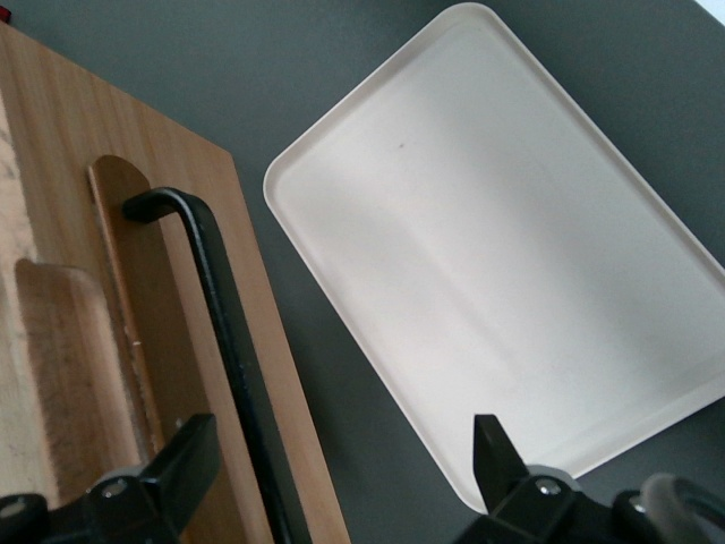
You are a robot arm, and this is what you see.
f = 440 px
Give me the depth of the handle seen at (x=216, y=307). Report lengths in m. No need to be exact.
Depth: 0.15 m.
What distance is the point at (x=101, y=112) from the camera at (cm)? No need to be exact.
About 18 cm from the camera.
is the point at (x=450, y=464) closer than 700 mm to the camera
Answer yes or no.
Yes.
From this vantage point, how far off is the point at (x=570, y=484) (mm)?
Approximately 99 mm.
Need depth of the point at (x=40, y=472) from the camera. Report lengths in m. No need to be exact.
0.12 m, roughly.
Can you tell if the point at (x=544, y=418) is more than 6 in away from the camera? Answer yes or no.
Yes.
